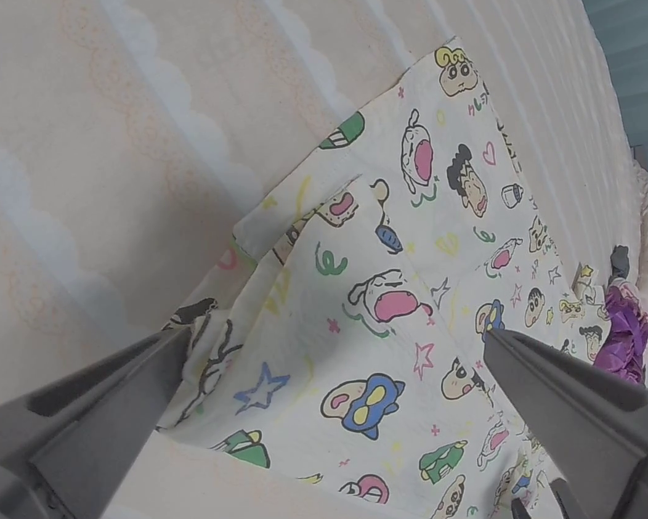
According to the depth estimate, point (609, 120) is 63.6 cm from the camera.
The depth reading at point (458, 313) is 23.4 cm.
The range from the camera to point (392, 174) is 18.6 cm.
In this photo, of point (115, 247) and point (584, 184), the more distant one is point (584, 184).
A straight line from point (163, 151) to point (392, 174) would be 12.8 cm long.
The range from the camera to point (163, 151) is 12.0 cm.
